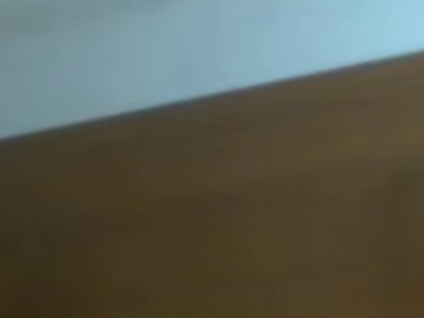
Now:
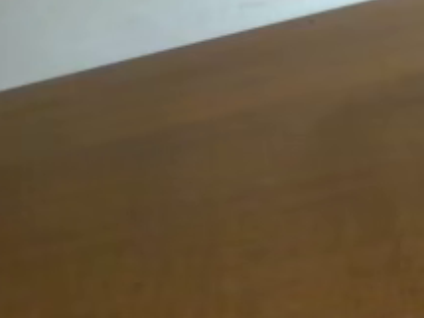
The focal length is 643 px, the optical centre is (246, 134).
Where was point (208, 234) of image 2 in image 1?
[273, 307]
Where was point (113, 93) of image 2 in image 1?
[171, 139]
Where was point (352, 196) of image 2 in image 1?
[405, 279]
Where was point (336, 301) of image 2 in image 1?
out of view
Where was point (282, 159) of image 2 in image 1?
[338, 230]
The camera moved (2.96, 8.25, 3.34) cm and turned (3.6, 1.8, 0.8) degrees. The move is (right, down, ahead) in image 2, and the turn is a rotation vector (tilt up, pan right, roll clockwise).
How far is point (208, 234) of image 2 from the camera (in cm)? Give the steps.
Same point in image 1: (273, 307)
Lens distortion: small
With the camera's turn undone = (273, 307) rotated by (-3.6, -1.8, -0.8) degrees = (256, 351)
Disparity in y = 351 - 234 = 117 px
Pixels from centre = 351 - 134 = 217 px
Depth = (focal length * move down - pixels from centre * move ahead) / disparity = (643 * 8.25 - 217 * 3.34) / 117 = (5304.75 - 724.78) / 117 = 4579.97 / 117 = 39.1 cm
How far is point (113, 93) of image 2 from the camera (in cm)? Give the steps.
Same point in image 1: (171, 139)
Lens distortion: small
With the camera's turn undone = (171, 139) rotated by (-3.6, -1.8, -0.8) degrees = (151, 181)
Disparity in y = 181 - 93 = 88 px
Pixels from centre = 181 - 134 = 47 px
Depth = (focal length * move down - pixels from centre * move ahead) / disparity = (643 * 8.25 - 47 * 3.34) / 88 = (5304.75 - 156.98) / 88 = 5147.77 / 88 = 58.5 cm
